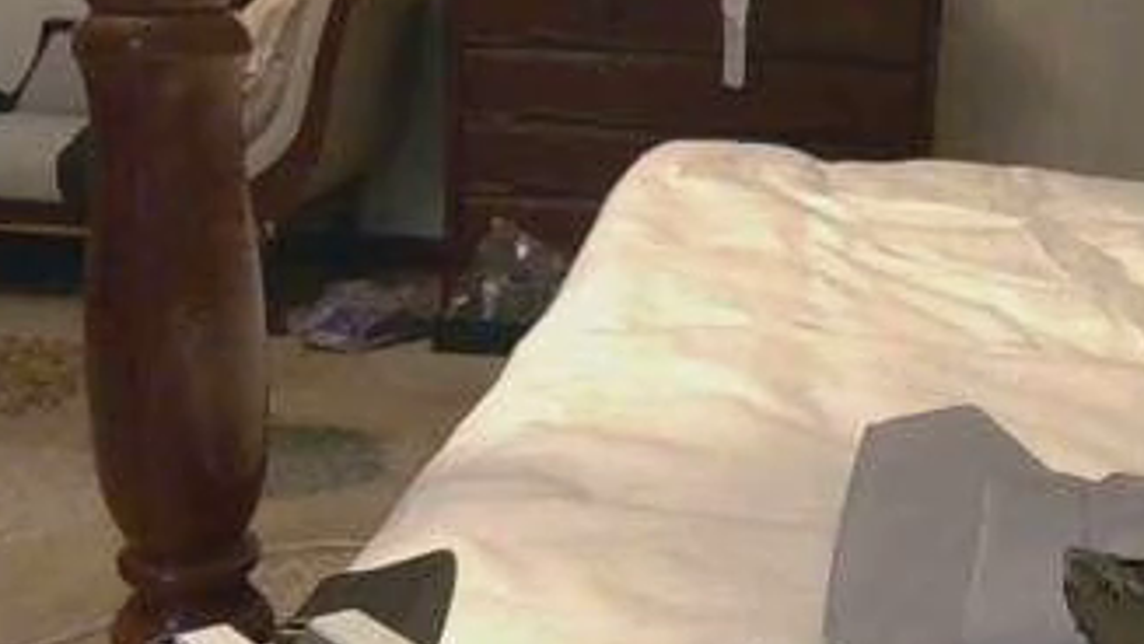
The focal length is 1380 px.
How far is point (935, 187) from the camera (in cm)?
167.7
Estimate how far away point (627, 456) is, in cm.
70.0
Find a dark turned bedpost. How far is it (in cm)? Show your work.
Location: (162, 106)
Edge pixels: (81, 73), (242, 65)
Span in pixels = √((242 − 81)² + (73 − 65)²) = 161 px
True span ≈ 7.9 cm
Depth = focal length × true span / span in pixels = 1380 × 7.9 / 161 = 67.7 cm
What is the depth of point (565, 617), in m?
0.518
